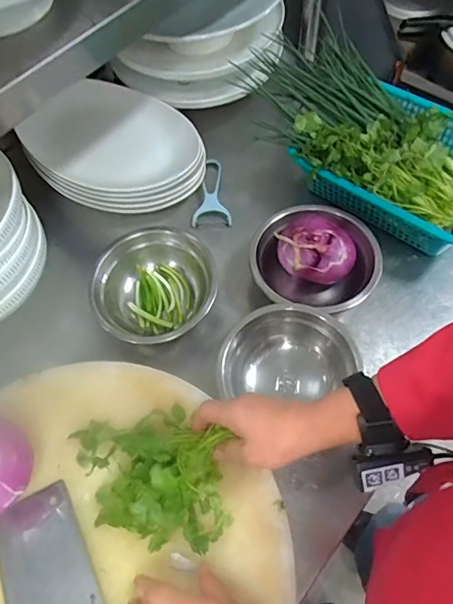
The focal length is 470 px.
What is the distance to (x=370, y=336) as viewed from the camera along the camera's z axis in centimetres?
65.4

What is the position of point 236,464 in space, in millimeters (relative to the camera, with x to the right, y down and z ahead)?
(10, 164, 480)

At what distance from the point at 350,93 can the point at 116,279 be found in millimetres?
453

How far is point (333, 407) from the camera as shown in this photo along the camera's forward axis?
1.359 ft

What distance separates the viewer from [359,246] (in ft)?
2.16

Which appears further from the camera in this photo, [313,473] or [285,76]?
[285,76]

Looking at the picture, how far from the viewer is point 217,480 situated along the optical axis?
0.49 m

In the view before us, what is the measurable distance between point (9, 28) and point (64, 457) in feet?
1.63

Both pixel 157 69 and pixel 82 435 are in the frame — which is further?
pixel 157 69

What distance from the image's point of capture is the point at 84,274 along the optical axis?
32.61 inches

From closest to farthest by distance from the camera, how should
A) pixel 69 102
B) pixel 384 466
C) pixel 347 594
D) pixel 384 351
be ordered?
pixel 384 466
pixel 384 351
pixel 69 102
pixel 347 594

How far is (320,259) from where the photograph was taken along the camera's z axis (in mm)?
631

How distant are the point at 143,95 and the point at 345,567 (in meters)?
1.24

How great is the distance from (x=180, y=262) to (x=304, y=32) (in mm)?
501

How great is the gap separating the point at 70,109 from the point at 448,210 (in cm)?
63.3

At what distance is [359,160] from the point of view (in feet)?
2.19

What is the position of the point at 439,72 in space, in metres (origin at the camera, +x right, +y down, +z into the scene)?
(0.820, -0.884, 1.828)

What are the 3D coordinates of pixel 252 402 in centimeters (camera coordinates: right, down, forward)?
(2.5, 9.5, 45.1)

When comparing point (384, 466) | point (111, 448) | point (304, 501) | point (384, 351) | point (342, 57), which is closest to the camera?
point (384, 466)

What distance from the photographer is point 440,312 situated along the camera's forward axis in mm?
662

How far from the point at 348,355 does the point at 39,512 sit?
38.4 cm

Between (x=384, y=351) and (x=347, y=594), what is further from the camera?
(x=347, y=594)

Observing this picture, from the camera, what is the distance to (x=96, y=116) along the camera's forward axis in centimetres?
82.1
